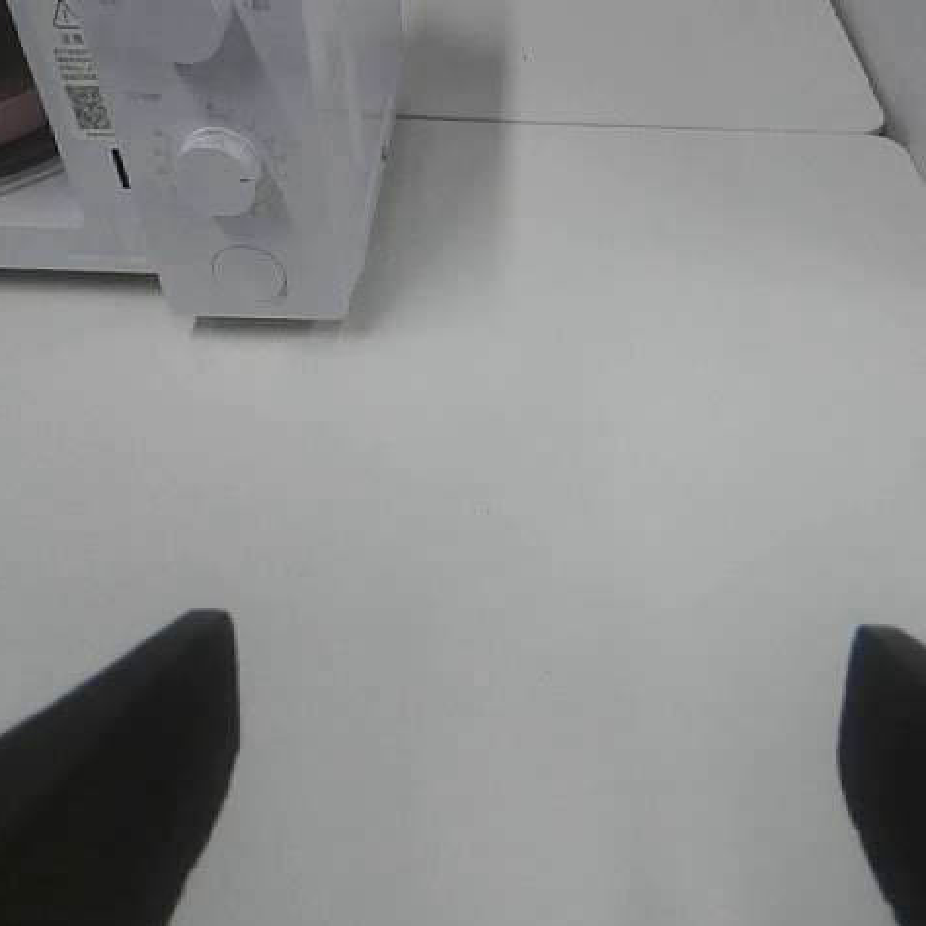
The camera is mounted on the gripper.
Q1. The round button at (250,273) within 20 centimetres of the fingers' ends?
A1. No

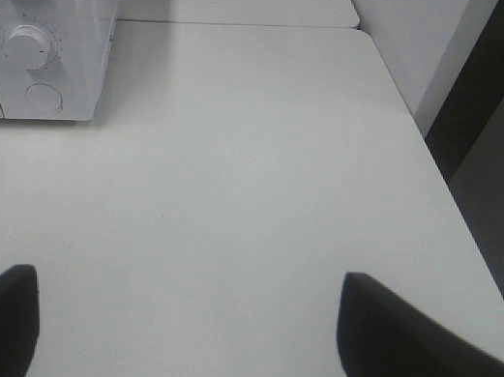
Q2. The round button at (43,97) within 100 centimetres of the fingers' ends?
A2. Yes

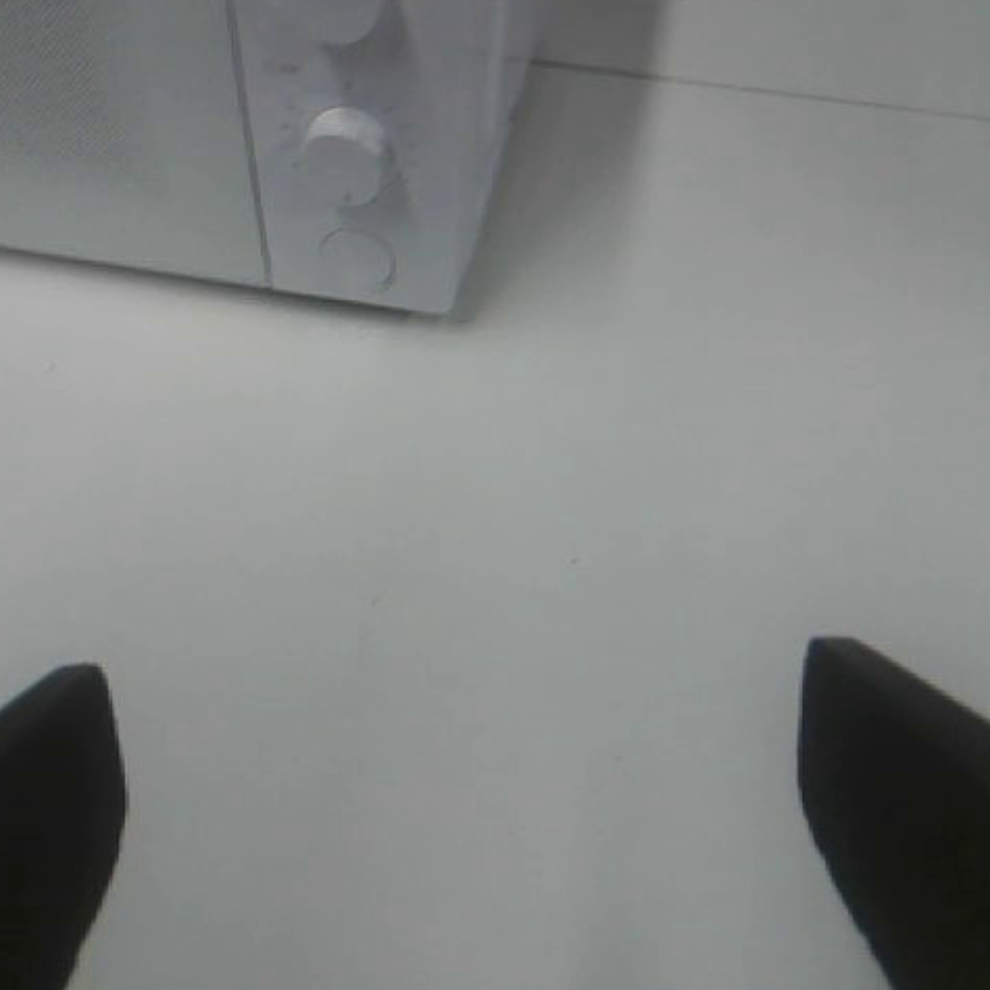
Q3. The round button at (347,157) within 20 centimetres of the fingers' ends?
A3. No

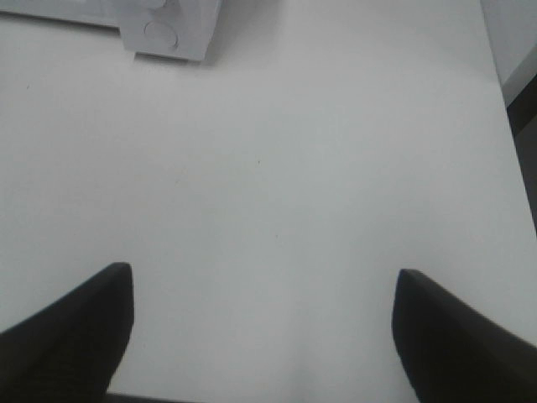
Q4. The round button at (159,33) within 20 centimetres of the fingers' ends?
A4. No

